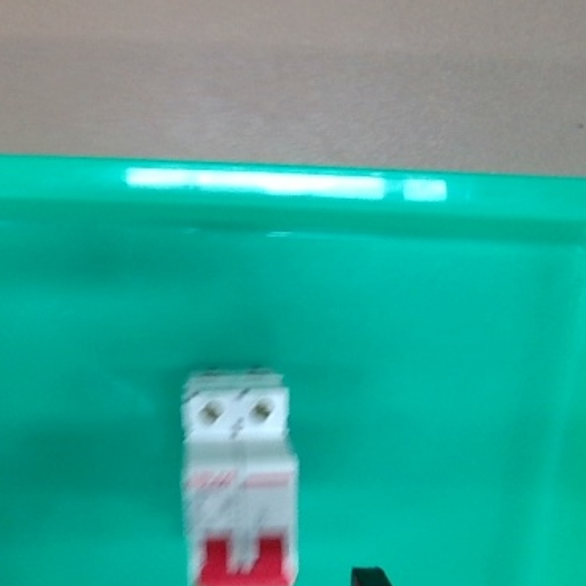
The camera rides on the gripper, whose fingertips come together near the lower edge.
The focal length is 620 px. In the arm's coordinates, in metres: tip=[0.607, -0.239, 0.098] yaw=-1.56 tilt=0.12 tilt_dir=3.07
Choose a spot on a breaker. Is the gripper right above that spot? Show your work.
Breaker: at (242, 485)
Spot straight below the gripper: (184, 440)
Gap right in the image: about 0.022 m
Gap up in the image: about 0.010 m (measured parallel to the ground, though from here the point appears below the landing spot)
Image right, in the arm's axes = (cos(yaw), sin(yaw)) = (cos(-1.56), sin(-1.56)) = (0.011, -1.000)
Image up, in the arm's axes = (-sin(yaw), cos(yaw)) = (1.000, 0.011)
Move = gap right * image right + gap up * image up = 0.022 * (0.011, -1.000) + 0.010 * (1.000, 0.011) = (0.010, -0.022) m
New position = tip + move = (0.607, -0.239) + (0.010, -0.022) = (0.617, -0.261) m
Distance to move = sqrt(0.010^2 + (-0.022)^2) = 0.024 m
Lined up (within 0.02 m)? 0.024 >= 0.02, so no
